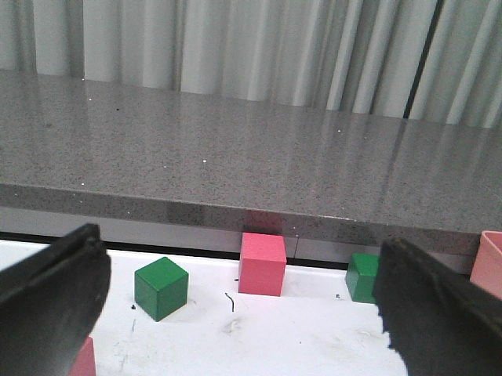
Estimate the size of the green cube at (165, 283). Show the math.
Physical size ≈ 7.3 cm
Edge pixels: (136, 303), (185, 271)
Size in the image = √((185 − 136)² + (303 − 271)²) = 59 px
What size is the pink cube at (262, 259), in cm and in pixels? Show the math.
Physical size ≈ 8.0 cm
Edge pixels: (259, 293), (265, 235)
Size in the image = √((265 − 259)² + (293 − 235)²) = 58 px
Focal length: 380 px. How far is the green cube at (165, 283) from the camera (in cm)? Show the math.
Depth = focal length × physical size ÷ size in the image = 380 × 7.3 ÷ 59 = 47.0 cm
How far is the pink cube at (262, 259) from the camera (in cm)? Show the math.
Depth = focal length × physical size ÷ size in the image = 380 × 8.0 ÷ 58 = 52.4 cm
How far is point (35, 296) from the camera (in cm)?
7.1
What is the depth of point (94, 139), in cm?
71.5
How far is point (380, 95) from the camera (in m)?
1.170
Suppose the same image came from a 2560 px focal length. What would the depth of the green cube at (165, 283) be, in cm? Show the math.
Depth = focal length × physical size ÷ size in the image = 2560 × 7.3 ÷ 59 = 316.7 cm
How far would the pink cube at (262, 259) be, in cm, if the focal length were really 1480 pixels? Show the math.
Depth = focal length × physical size ÷ size in the image = 1480 × 8.0 ÷ 58 = 204.1 cm
